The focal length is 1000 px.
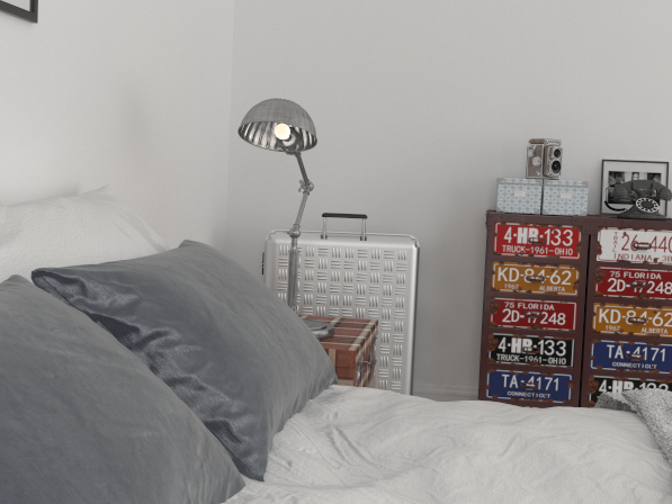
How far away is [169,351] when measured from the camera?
163cm

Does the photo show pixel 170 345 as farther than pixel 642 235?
No

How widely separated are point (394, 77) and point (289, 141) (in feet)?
4.08

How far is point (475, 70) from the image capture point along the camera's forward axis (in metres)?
3.98

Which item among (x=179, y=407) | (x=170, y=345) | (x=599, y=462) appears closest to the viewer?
(x=179, y=407)

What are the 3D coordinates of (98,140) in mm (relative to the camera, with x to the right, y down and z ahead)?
(-646, -305, 2711)

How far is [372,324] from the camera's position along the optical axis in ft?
10.9

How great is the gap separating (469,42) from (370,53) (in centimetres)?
40

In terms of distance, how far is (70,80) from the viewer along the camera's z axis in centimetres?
250

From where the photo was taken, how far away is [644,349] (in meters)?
3.69

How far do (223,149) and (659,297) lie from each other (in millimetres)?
1787

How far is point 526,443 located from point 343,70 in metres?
2.50

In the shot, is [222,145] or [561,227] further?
[222,145]

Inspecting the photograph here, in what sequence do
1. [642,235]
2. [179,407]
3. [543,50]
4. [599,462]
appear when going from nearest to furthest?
[179,407] < [599,462] < [642,235] < [543,50]

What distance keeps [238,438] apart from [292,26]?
2.76 meters

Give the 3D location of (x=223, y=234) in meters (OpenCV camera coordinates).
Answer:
(-0.47, -0.07, 4.13)

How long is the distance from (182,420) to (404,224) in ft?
9.20

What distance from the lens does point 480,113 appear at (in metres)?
3.99

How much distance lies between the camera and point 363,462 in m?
1.78

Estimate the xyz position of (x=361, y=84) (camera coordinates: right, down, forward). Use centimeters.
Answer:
(11, -68, 405)

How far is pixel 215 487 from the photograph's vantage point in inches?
53.9

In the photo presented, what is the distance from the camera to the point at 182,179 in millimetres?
3514

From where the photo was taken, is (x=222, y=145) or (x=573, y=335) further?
(x=222, y=145)
